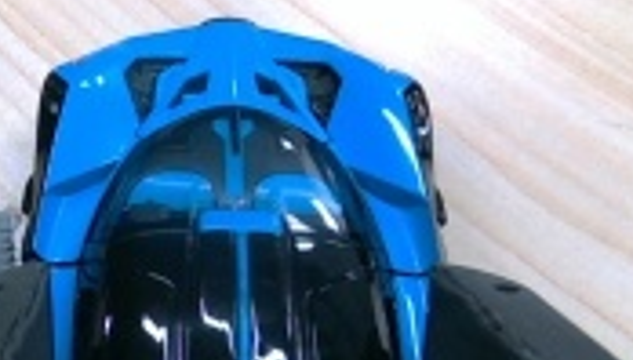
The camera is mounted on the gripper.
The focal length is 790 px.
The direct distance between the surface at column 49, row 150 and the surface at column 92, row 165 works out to 0.8 cm.
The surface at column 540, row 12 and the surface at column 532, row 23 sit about 0.4 cm from each other.
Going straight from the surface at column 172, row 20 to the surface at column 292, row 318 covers 11.1 cm.
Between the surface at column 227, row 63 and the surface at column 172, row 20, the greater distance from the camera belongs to the surface at column 172, row 20.
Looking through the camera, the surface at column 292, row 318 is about 8.7 cm away.
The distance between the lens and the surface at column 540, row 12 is 19.8 cm.
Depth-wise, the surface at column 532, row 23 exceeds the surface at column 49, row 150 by 8.1 cm.
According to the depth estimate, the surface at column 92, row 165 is 11.2 cm from the camera.
